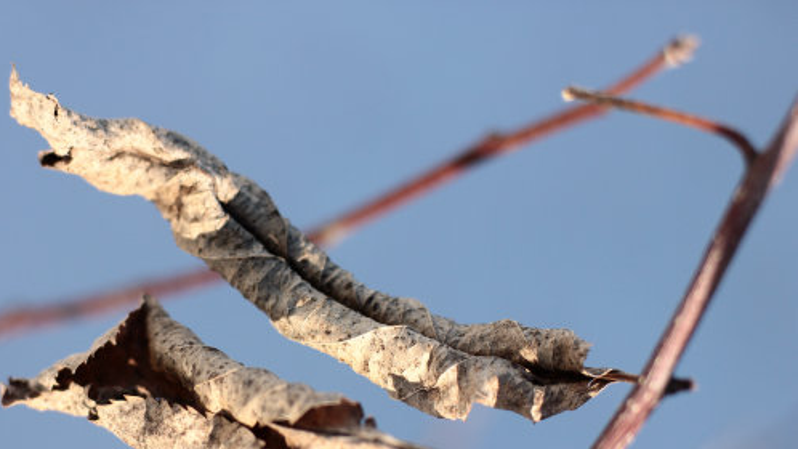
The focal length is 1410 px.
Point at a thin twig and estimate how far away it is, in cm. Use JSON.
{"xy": [665, 116], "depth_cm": 13.5}
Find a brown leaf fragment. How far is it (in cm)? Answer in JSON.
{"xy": [313, 278], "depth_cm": 17.0}
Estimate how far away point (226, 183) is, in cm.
17.0
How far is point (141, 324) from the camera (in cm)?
16.6
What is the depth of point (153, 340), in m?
0.165
